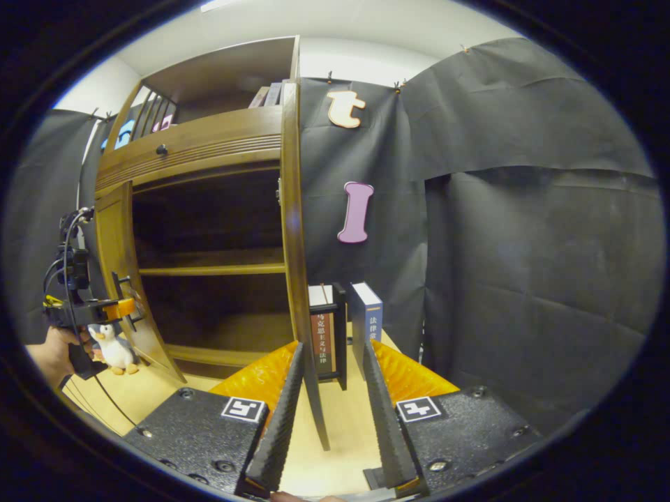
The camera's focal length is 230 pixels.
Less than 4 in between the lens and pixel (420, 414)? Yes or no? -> yes
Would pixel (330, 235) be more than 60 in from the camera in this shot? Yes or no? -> no
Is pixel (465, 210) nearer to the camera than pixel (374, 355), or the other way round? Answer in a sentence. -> It's pixel (374, 355).
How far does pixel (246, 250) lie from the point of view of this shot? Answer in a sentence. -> It's roughly 23.3 in from the lens.
